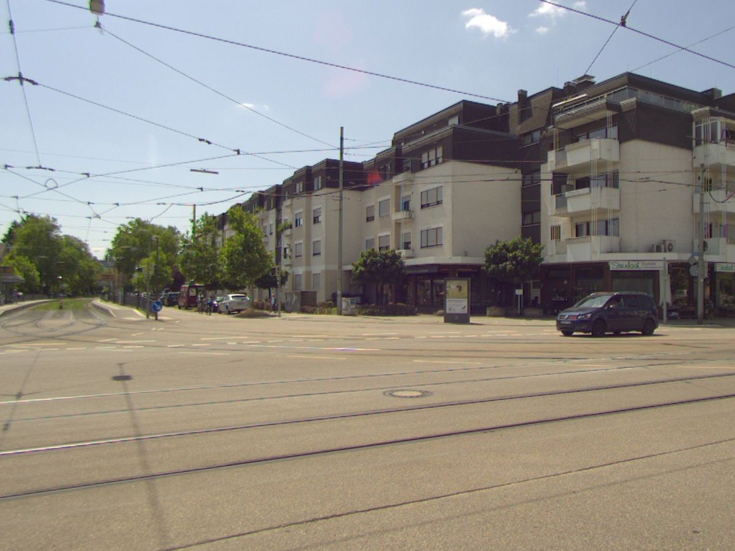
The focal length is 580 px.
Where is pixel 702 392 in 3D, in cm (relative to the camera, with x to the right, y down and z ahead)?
(488, 165, 824)

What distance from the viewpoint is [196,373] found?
9.89 m

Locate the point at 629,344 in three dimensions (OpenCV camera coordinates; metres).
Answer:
(7.15, 1.81, 15.49)

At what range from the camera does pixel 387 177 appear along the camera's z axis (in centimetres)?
4634

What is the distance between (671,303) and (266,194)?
43.9 m

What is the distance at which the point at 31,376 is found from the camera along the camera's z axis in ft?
30.8

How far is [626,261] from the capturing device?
32.7 metres

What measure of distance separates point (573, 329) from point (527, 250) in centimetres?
1301

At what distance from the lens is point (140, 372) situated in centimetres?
987

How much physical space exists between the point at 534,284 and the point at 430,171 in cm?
1063

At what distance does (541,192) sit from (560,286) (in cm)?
656

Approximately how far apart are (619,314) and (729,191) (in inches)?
751

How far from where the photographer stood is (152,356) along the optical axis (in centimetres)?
1187

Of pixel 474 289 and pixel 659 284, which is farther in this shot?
pixel 474 289

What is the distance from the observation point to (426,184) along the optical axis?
42029 mm

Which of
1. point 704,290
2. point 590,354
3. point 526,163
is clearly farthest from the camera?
point 526,163

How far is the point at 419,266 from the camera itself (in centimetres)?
3982

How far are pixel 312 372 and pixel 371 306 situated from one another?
27.8 m

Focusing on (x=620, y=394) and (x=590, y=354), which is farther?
(x=590, y=354)

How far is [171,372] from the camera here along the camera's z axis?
32.9ft

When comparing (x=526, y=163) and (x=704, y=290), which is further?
(x=526, y=163)

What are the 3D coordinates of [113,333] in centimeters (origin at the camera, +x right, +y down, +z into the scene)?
(-785, 173, 1868)

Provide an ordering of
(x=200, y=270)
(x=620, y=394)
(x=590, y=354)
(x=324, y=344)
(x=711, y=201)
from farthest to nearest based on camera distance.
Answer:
(x=200, y=270) > (x=711, y=201) > (x=324, y=344) > (x=590, y=354) > (x=620, y=394)
